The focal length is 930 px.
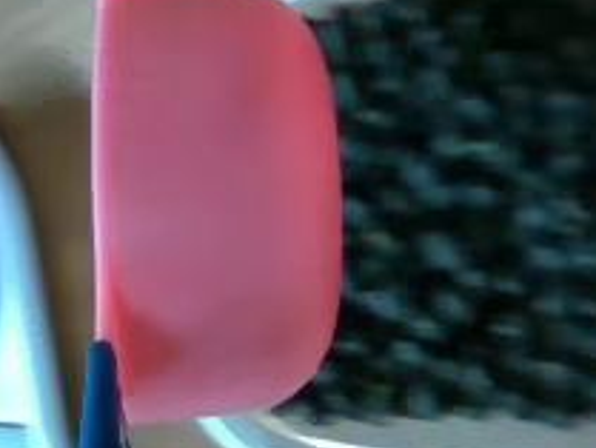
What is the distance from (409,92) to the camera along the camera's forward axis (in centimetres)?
20.5

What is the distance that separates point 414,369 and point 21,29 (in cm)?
26.7

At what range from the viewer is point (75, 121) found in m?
0.38

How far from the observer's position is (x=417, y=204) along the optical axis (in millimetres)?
208

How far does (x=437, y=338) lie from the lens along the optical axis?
21.1 cm

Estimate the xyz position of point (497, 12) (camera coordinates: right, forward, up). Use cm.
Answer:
(3.8, 19.6, 4.2)

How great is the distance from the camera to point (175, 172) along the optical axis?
5.05 inches

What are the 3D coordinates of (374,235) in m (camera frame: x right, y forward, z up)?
(0.016, 0.215, -0.003)

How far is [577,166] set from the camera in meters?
0.19

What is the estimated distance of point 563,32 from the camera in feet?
0.62

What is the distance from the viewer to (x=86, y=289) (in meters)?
0.39

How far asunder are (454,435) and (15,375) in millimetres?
210

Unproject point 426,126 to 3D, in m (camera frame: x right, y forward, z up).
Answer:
(0.026, 0.204, 0.020)

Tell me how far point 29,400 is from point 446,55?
26.6 cm

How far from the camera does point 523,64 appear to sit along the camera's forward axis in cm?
19.4
